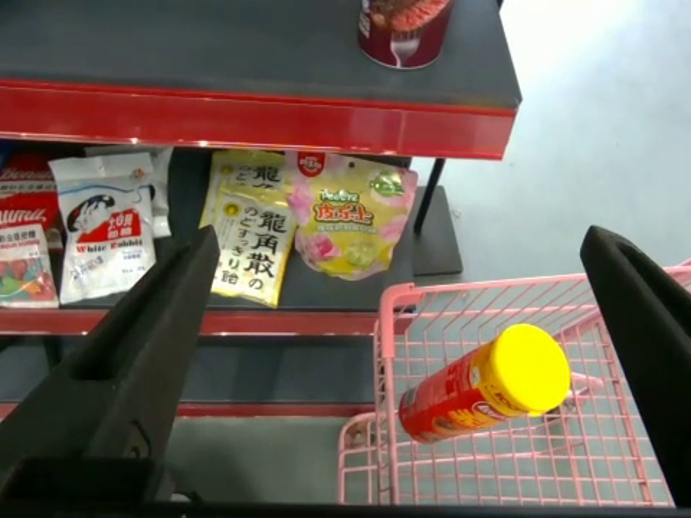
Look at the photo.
Which object has the greater depth, the surface at (572, 104) or the red can at (487, 387)? Format: JSON Answer: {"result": "surface at (572, 104)"}
If I'm looking through this camera, how far away is the surface at (362, 471) (m)? Format: JSON Answer: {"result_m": 1.048}
Please estimate how far the surface at (362, 471) lies from the red can at (487, 387). I need it in m. Format: JSON Answer: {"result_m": 0.777}
Which one is closer to the lens, the surface at (268, 445) or the surface at (366, 169), in this image? Format: JSON Answer: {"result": "surface at (366, 169)"}
Of the surface at (596, 174) and the surface at (426, 423), which one is farther from the camera? Format: JSON Answer: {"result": "surface at (596, 174)"}
Roughly how far is the surface at (601, 130) from the surface at (426, 423) in the actual scene (m)? Format: JSON Answer: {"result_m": 1.634}
